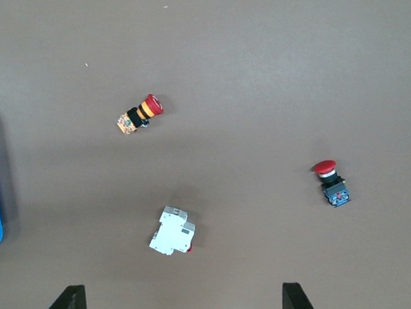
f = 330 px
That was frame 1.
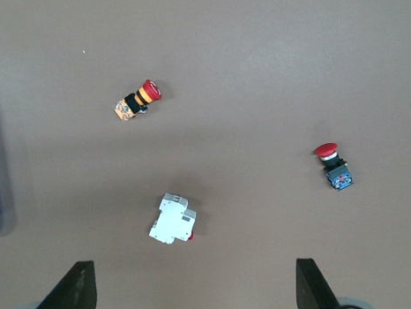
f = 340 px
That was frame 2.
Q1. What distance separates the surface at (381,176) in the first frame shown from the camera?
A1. 23.4 inches.

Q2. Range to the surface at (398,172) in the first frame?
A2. 23.3 inches.

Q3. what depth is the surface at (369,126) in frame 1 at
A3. 22.9 inches.

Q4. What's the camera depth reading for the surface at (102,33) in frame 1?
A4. 22.5 inches.

